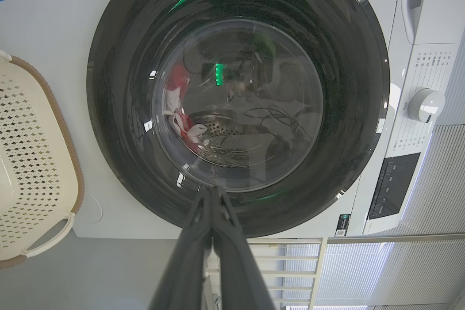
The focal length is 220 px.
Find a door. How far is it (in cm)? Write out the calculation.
Position in the image: (121, 111)
Opposite edges: (90, 118), (380, 118)
Size in the image = 380 − 90 = 290 px
Physical size ≈ 42.9 cm
Depth = focal length × physical size ÷ size in the image = 220 × 42.9 ÷ 290 = 32.5 cm
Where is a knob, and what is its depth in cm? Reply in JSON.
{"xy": [425, 105], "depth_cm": 32.1}
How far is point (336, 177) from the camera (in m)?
0.350
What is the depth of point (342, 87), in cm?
30.0
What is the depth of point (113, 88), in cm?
31.5
